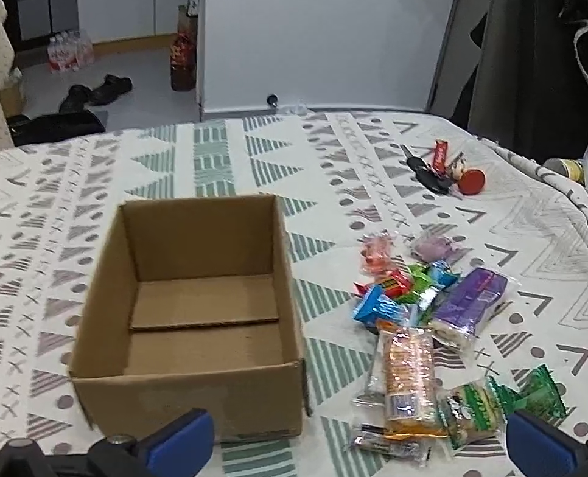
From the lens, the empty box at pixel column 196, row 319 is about 40.7 cm away.
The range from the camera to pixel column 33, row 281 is 44.9 cm.
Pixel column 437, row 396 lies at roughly 33.9 cm from the camera.
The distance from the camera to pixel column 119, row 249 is 38.4 cm.
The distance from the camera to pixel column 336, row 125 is 73.6 cm.
